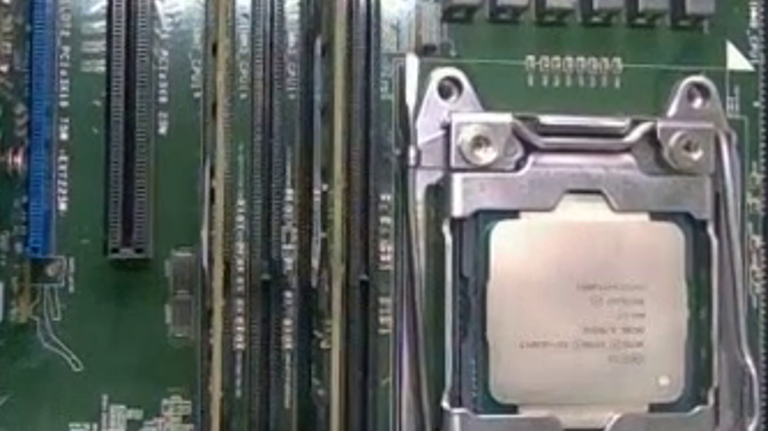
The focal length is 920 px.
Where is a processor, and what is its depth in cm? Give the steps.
Location: (586, 307)
Opposite edges: (586, 197), (586, 411)
Size in pixels = 411 - 197 = 214 px
Real size ≈ 4.5 cm
Depth = focal length × real size / size in pixels = 920 × 4.5 / 214 = 19.3 cm
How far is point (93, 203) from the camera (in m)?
0.191
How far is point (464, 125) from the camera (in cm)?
19.3
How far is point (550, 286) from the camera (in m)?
0.191
